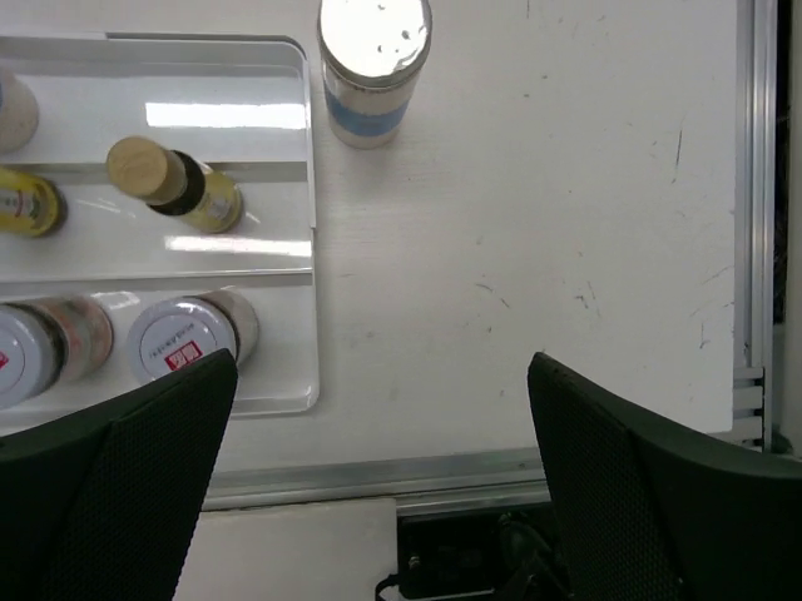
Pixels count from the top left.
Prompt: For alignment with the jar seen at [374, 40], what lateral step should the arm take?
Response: 0.008 m left

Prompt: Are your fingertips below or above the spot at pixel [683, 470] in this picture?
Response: above

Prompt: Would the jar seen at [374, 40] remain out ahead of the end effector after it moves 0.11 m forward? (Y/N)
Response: Y

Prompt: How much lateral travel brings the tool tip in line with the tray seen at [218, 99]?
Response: 0.134 m left

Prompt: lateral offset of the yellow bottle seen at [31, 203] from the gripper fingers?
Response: 0.239 m left

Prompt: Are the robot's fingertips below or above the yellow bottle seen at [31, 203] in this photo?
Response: below

